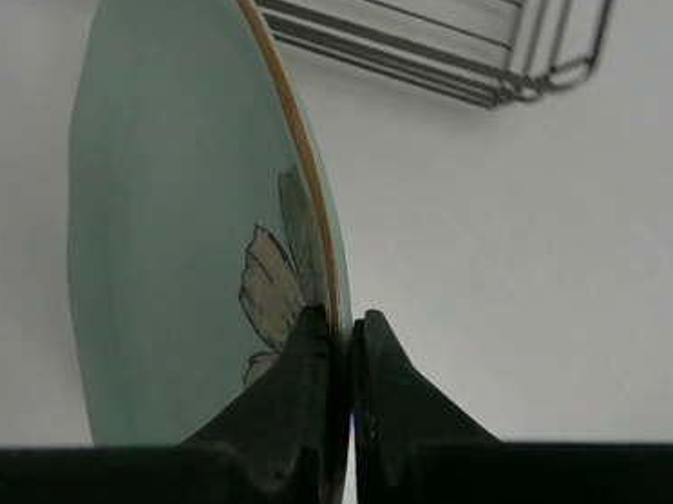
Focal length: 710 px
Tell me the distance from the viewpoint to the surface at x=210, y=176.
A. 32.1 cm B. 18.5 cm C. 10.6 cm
B
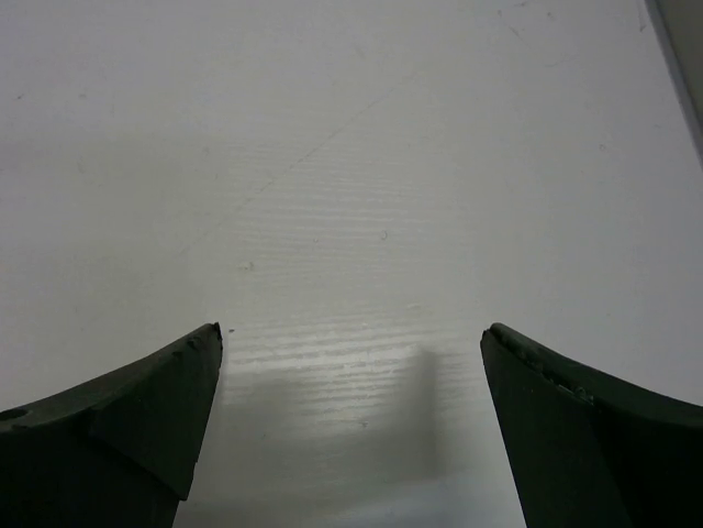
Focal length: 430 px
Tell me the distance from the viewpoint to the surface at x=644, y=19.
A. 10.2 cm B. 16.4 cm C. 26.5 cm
C
